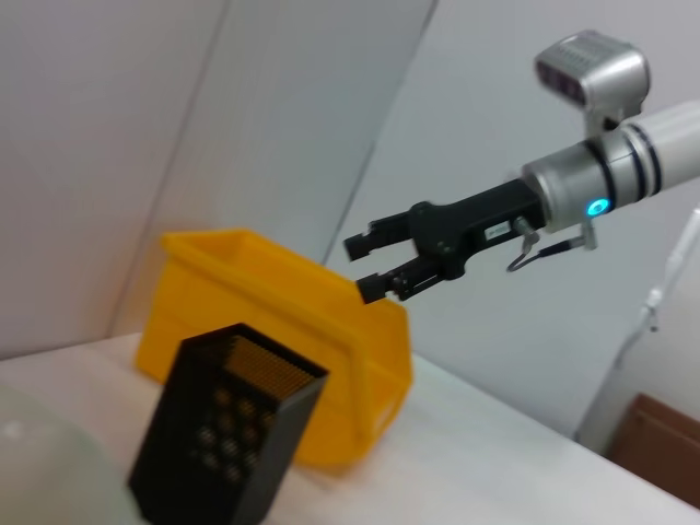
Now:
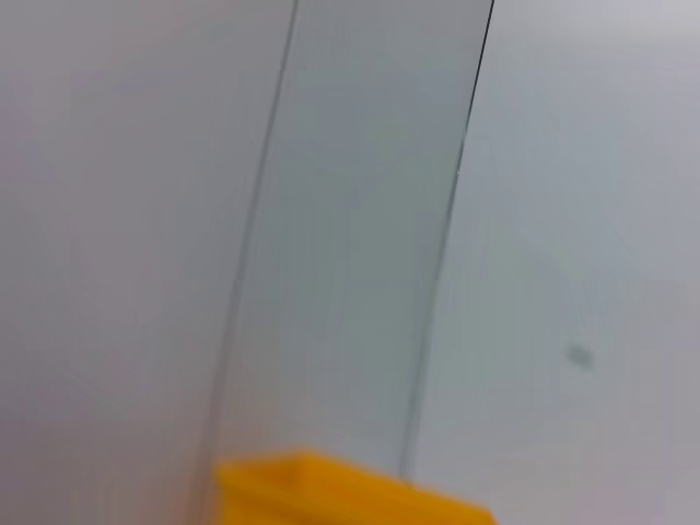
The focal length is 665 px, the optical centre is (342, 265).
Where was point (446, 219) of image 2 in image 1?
[420, 26]
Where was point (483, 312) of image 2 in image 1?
[436, 131]
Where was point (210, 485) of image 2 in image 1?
[156, 261]
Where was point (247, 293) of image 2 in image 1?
[213, 79]
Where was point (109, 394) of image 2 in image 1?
[67, 165]
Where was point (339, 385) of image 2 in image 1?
[287, 183]
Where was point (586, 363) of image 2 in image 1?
hidden
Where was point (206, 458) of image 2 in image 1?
[154, 237]
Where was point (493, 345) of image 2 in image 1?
[438, 165]
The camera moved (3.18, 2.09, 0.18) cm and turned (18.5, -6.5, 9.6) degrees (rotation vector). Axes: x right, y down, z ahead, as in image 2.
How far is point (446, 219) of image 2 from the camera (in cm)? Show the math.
In image 1: (420, 26)
Lens distortion: small
With the camera's turn undone = (420, 26) rotated by (-18.5, 6.5, -9.6) degrees = (469, 232)
Disparity in x = 469 - 446 = 23 px
Pixels from centre = 469 - 342 = 127 px
Depth = (focal length × move right - pixels from centre × move ahead) / disparity = (665 × 3.18 - 127 × 0.18) / 23 = (2114.7 - 22.86) / 23 = 2091.84 / 23 = 90.9 cm
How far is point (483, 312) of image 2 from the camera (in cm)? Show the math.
In image 1: (436, 131)
Lens distortion: small
With the camera's turn undone = (436, 131) rotated by (-18.5, 6.5, -9.6) degrees = (507, 326)
Disparity in x = 507 - 483 = 24 px
Pixels from centre = 507 - 342 = 165 px
Depth = (focal length × move right - pixels from centre × move ahead) / disparity = (665 × 3.18 - 165 × 0.18) / 24 = (2114.7 - 29.7) / 24 = 2085 / 24 = 86.9 cm
